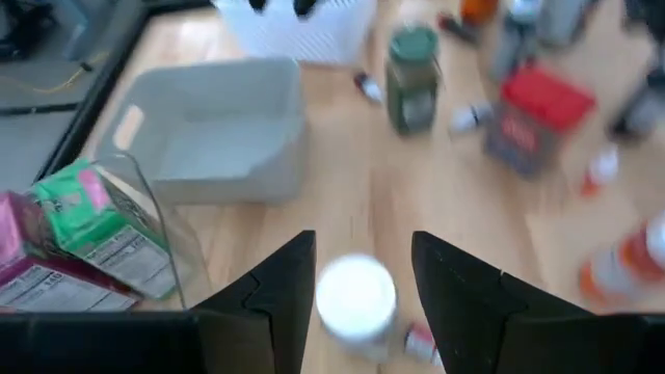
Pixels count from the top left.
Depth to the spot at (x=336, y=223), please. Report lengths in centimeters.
Roughly 33.3 cm.
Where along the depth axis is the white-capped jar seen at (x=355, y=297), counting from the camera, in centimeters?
Roughly 18.4 cm.
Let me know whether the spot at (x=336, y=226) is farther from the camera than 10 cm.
yes
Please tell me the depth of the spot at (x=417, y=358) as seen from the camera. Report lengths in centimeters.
Its depth is about 26.0 cm.
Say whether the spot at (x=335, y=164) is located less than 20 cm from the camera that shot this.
no
